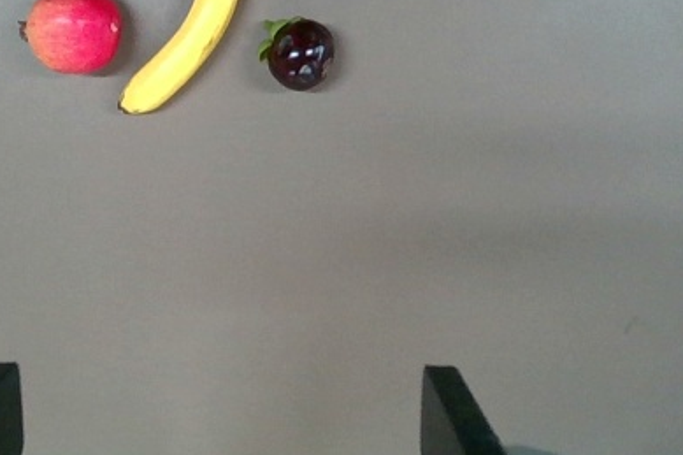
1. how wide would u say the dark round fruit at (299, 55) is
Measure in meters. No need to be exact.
About 0.05m.
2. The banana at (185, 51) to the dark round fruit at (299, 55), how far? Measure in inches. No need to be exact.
Somewhere around 4in.
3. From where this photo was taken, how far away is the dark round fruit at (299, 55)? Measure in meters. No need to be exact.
It's 0.57m away.
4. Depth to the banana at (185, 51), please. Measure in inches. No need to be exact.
I'd estimate 23in.
